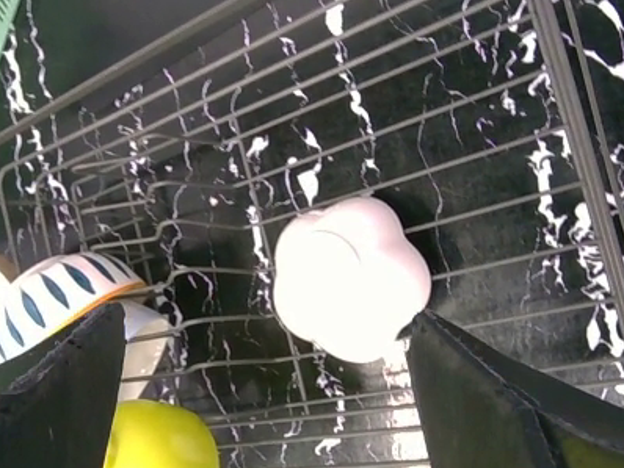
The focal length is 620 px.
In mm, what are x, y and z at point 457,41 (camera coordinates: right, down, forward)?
(84, -112, 364)

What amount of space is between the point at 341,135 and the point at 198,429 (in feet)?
0.663

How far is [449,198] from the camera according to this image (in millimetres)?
372

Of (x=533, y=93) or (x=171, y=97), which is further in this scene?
(x=171, y=97)

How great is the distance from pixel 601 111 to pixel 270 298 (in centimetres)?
23.4

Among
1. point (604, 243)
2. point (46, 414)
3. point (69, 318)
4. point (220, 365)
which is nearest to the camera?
point (46, 414)

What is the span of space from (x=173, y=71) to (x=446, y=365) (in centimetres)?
39.4

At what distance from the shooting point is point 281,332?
0.431m

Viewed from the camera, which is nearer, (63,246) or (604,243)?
(604,243)

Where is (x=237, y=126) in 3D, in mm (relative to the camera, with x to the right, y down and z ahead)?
(-53, -77, 436)

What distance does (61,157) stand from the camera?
0.522m

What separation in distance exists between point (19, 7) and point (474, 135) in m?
0.422

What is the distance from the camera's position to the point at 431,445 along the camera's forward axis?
0.427ft

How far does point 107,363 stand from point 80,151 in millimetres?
420

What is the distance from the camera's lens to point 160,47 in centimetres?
42.8

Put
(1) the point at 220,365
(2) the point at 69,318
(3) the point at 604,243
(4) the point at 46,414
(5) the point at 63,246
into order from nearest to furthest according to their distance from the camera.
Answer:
(4) the point at 46,414 < (3) the point at 604,243 < (2) the point at 69,318 < (1) the point at 220,365 < (5) the point at 63,246

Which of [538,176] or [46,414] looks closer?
[46,414]

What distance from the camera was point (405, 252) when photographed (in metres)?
0.345

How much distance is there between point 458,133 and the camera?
1.203 ft

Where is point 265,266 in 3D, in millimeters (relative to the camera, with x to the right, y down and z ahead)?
(-33, 23, 433)

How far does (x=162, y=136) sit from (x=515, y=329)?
0.941 feet

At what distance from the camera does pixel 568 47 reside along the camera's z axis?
33.8 centimetres

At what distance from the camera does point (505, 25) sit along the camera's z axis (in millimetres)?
348
